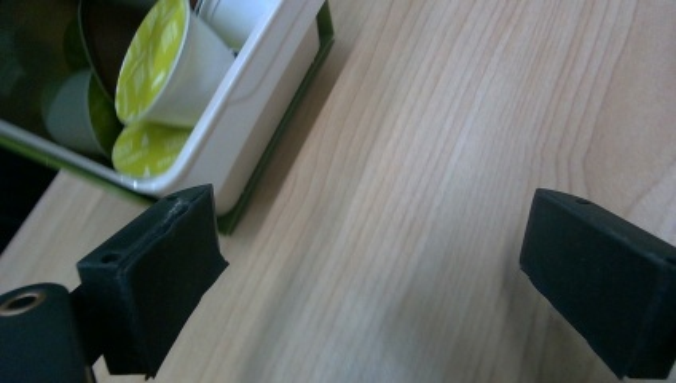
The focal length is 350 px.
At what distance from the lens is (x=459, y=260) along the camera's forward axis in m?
0.122

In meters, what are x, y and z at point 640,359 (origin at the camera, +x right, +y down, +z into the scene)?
(0.053, 0.030, 0.061)

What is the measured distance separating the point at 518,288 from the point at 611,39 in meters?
0.100

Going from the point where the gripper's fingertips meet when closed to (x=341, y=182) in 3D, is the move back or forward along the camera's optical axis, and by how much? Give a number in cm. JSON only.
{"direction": "forward", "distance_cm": 5.2}

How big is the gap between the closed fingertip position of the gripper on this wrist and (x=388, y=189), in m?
0.040

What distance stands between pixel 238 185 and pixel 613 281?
0.156m

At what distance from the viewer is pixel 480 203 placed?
0.127 m

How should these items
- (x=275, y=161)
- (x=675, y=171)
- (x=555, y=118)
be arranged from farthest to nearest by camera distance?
(x=275, y=161)
(x=555, y=118)
(x=675, y=171)

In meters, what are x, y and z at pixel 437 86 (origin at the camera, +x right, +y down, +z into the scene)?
(0.046, -0.049, 0.161)

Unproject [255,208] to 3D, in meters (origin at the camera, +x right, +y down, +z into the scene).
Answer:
(-0.045, 0.009, 0.189)

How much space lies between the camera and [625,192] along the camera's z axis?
0.105 m

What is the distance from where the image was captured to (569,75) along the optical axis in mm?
130

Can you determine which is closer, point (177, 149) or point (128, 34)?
point (177, 149)

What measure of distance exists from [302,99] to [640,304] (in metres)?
0.183

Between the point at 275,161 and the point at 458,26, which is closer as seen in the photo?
the point at 458,26

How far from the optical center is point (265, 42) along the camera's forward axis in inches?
5.52

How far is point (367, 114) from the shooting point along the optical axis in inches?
6.94

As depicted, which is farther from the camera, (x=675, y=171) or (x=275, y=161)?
(x=275, y=161)

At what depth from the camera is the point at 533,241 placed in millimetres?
90

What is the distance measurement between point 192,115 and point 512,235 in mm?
128

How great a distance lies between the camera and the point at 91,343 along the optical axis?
6.4 cm

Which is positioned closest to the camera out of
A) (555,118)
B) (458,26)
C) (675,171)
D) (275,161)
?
(675,171)

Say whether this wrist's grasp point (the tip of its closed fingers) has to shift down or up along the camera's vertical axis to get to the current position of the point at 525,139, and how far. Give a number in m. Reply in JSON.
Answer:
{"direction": "up", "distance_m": 0.027}

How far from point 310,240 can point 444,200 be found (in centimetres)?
6.3

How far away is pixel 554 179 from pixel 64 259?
1.135 ft

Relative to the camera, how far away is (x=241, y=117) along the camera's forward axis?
143 mm

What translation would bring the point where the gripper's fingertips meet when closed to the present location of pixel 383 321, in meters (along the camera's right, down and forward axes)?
(0.007, 0.040, 0.013)
